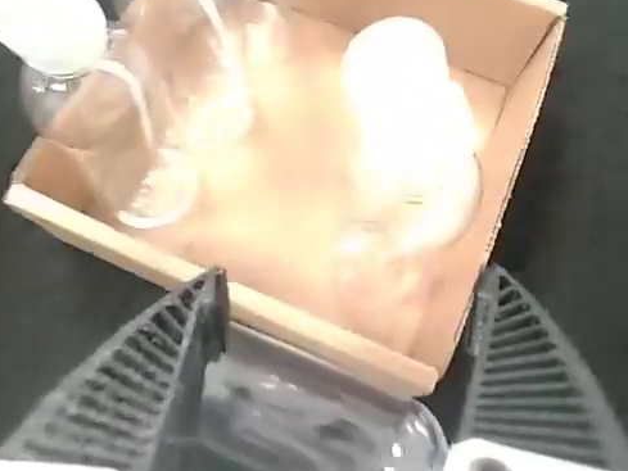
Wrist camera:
Guess how far the point at (480, 46) is from the lens.
Answer: Looks like 24.5 centimeters.
Tell me the distance from the viewpoint to the point at (583, 315).
Answer: 23.6 centimeters.
Checking: how far is the point at (308, 216) from my camera right now?
Answer: It's about 23.8 centimeters away.
